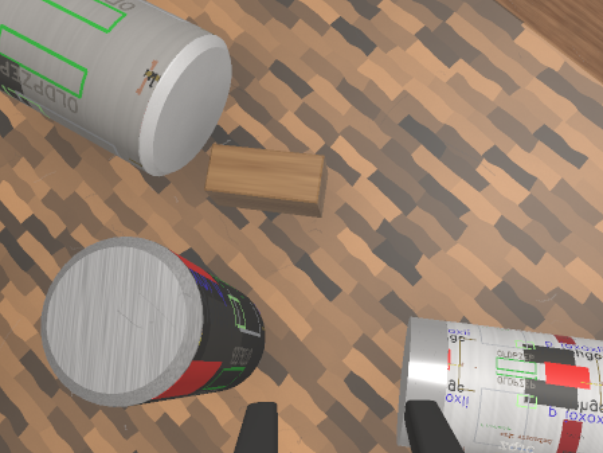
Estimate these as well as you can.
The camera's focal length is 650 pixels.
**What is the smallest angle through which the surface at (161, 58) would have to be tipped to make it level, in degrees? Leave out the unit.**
10

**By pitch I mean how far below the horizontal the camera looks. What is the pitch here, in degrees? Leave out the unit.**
77

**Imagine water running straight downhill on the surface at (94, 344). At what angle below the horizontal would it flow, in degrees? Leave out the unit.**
0

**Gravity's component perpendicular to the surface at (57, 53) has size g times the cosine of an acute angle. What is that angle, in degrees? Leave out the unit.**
20

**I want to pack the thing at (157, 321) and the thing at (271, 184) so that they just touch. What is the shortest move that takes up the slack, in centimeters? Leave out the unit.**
4.2

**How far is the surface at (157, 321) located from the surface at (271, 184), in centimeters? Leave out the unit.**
12.6

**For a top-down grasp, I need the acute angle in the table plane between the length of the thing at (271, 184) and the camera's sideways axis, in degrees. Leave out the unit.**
8

